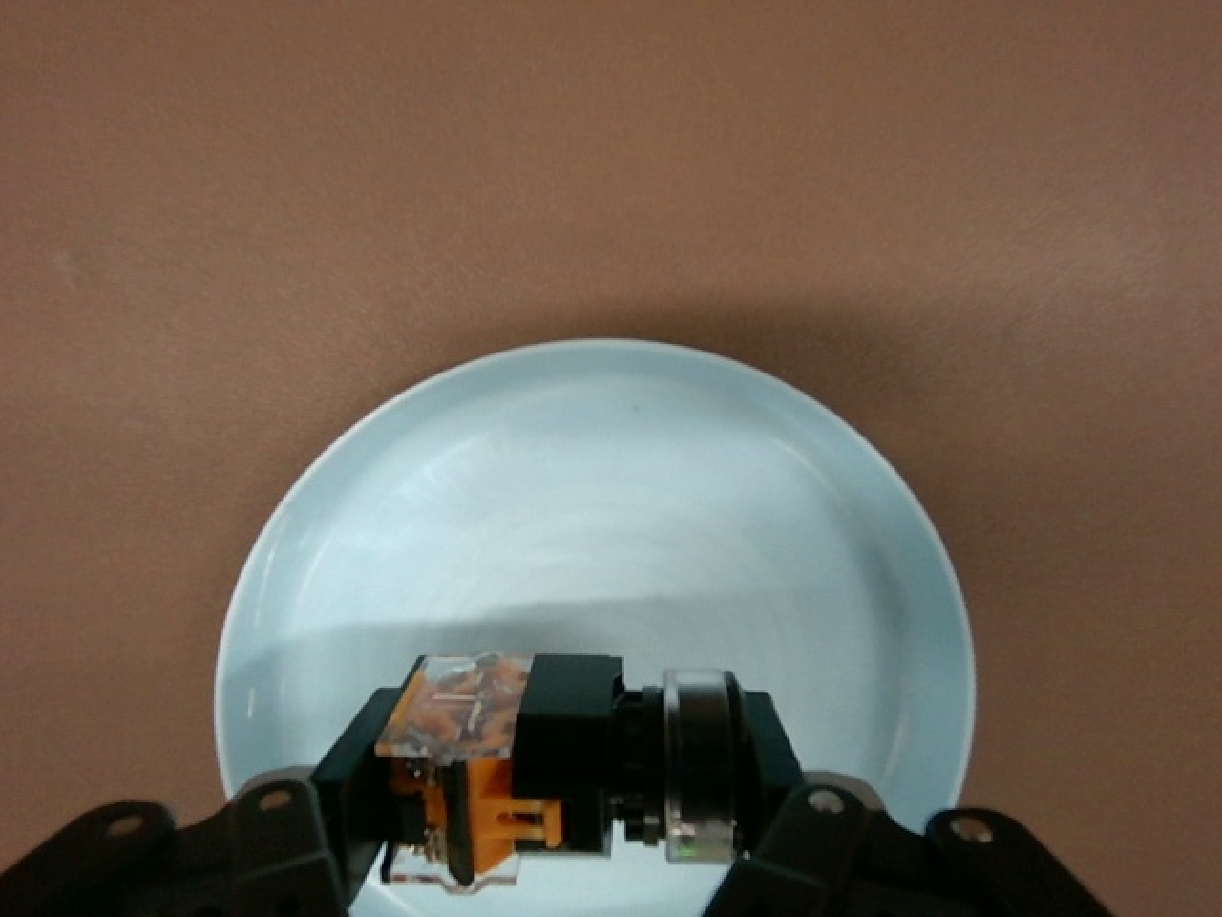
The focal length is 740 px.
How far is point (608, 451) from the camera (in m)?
0.185
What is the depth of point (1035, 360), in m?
0.194
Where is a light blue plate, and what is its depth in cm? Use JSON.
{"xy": [652, 505], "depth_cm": 18.8}
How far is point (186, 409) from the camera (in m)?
0.185
